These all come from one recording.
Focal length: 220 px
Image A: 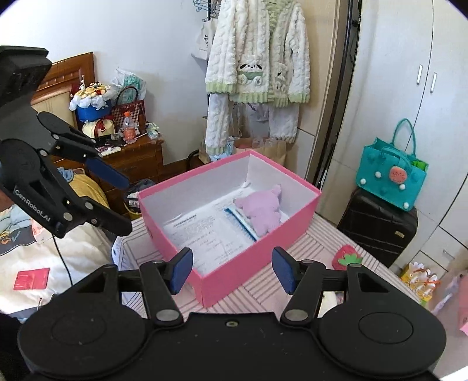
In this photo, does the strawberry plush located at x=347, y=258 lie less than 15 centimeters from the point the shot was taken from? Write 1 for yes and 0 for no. 0
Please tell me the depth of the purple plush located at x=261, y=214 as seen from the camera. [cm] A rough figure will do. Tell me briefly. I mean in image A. It's roughly 44 centimeters from the lens.
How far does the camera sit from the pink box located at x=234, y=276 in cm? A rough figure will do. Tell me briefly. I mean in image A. The camera is 32 centimeters from the pink box located at x=234, y=276.
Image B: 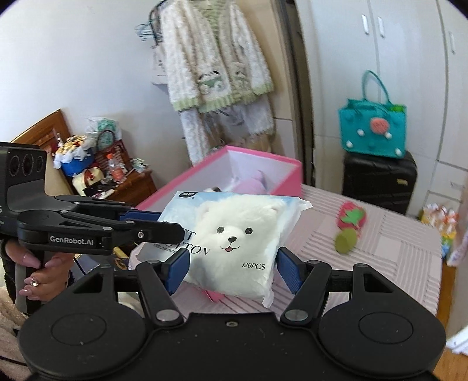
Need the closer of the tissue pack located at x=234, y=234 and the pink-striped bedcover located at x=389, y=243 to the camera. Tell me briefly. It's the tissue pack.
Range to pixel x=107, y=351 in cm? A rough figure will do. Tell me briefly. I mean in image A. It's about 4 centimeters away.
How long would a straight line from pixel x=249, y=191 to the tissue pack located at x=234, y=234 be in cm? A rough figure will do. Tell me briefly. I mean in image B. approx 31 centimeters
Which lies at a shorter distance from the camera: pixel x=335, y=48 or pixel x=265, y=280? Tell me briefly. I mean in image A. The nearer one is pixel x=265, y=280.
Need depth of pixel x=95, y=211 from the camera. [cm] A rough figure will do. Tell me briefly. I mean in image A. It's roughly 15 centimeters from the lens.
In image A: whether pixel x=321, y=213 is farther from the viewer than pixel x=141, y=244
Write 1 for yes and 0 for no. 1
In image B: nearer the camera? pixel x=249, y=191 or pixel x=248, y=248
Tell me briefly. Closer: pixel x=248, y=248
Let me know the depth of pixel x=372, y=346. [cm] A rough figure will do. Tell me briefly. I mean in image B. 4 centimeters, roughly.
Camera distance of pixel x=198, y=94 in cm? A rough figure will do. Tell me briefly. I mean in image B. Approximately 89 centimeters.
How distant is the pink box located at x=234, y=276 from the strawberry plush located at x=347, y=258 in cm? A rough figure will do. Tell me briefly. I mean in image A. It comes to 23 centimeters.
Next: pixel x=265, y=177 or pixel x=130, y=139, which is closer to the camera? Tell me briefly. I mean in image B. Pixel x=265, y=177, by the look of it.
